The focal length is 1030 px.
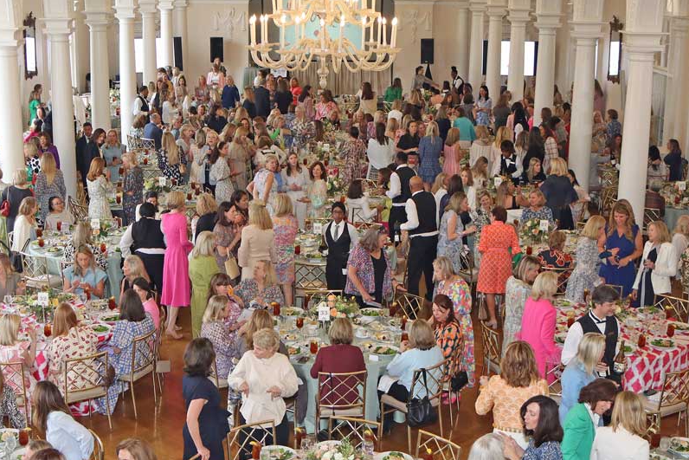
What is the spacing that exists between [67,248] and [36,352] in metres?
2.86

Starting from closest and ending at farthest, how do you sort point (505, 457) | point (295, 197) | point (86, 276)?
point (505, 457) → point (86, 276) → point (295, 197)

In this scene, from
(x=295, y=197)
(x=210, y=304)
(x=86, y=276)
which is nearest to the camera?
(x=210, y=304)

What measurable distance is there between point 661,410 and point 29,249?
7024mm

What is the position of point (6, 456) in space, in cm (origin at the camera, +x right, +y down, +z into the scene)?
(-229, 154, 684)

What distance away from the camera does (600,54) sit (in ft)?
78.3

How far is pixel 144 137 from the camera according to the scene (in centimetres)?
1746

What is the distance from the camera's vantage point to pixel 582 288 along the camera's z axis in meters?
10.3

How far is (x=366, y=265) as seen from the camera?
10592mm

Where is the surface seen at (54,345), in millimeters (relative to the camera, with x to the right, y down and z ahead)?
(-2553, 1012, 8891)

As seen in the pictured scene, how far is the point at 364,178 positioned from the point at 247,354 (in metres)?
8.91

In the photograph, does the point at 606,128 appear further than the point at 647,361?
Yes

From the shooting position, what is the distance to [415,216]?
37.4 feet

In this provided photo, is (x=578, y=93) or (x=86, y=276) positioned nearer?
(x=86, y=276)

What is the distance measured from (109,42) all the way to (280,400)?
1042 inches

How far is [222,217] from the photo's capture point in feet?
38.1

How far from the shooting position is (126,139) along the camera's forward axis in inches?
784

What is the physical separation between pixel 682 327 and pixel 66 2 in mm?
10166

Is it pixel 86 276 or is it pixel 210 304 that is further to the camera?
pixel 86 276

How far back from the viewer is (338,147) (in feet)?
56.4

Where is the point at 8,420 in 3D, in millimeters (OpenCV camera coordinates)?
(-2468, 1398, 7402)

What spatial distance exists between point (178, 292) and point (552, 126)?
28.2ft

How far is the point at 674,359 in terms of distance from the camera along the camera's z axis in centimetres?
904
